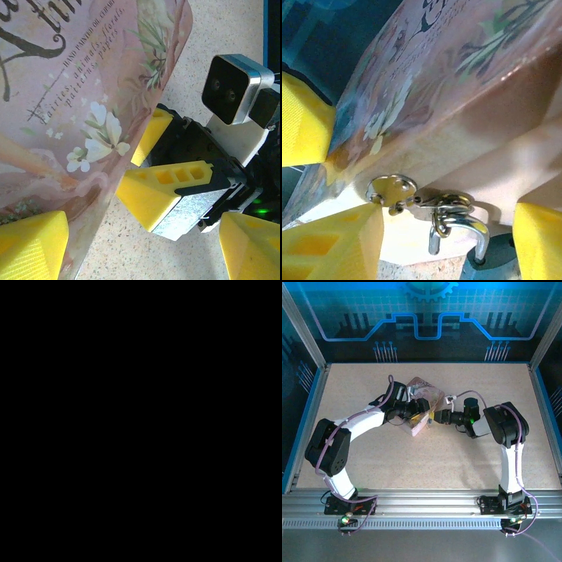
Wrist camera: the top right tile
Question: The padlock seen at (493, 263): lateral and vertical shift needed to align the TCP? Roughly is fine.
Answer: 2 cm to the right, 3 cm down

